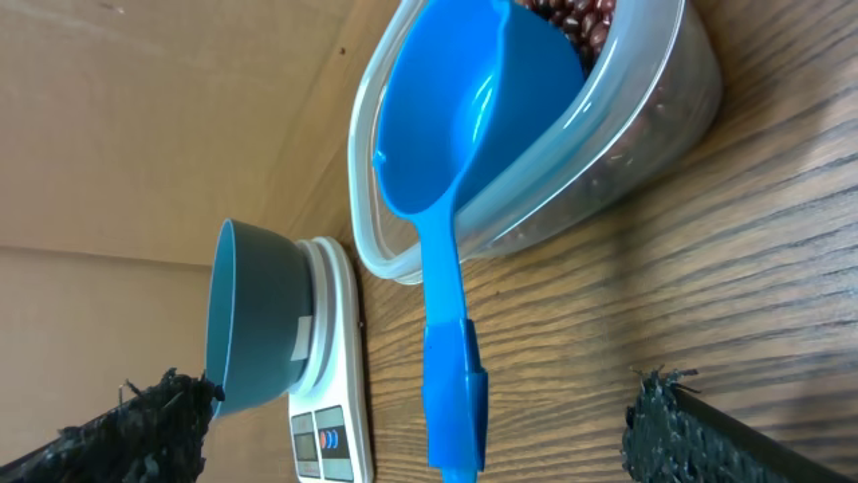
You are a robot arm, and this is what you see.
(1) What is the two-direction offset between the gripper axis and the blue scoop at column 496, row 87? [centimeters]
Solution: 2.0 centimeters to the right, 5.9 centimeters up
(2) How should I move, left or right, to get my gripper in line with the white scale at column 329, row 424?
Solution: Left
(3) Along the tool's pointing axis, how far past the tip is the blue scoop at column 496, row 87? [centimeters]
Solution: 5.6 centimeters
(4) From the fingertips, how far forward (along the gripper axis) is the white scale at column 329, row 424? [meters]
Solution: 0.184 meters
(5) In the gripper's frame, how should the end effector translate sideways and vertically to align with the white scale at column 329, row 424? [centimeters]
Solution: 7.9 centimeters to the left, 21.1 centimeters down
